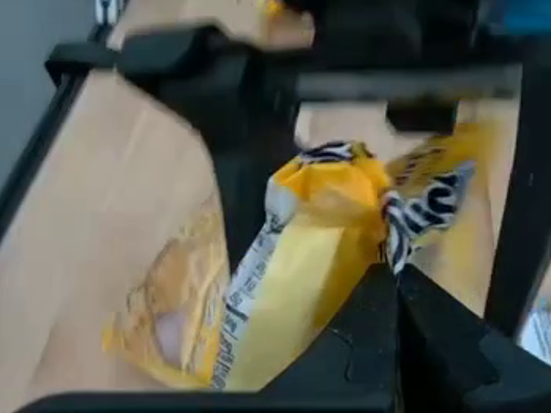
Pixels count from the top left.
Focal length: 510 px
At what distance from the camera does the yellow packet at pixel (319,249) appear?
0.108 m

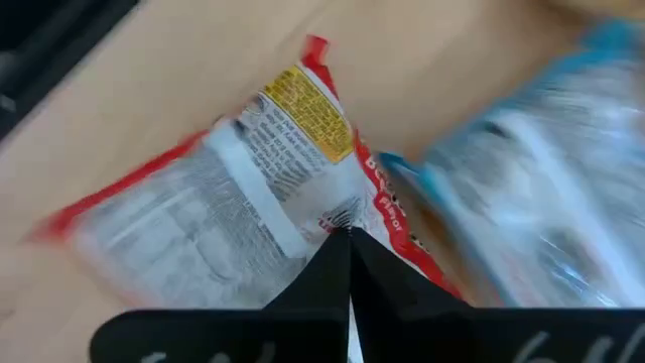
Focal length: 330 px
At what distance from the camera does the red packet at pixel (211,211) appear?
0.125 m

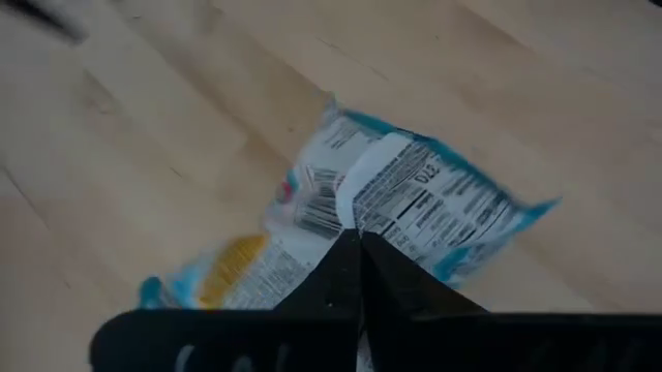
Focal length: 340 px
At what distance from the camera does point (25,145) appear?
0.251 m

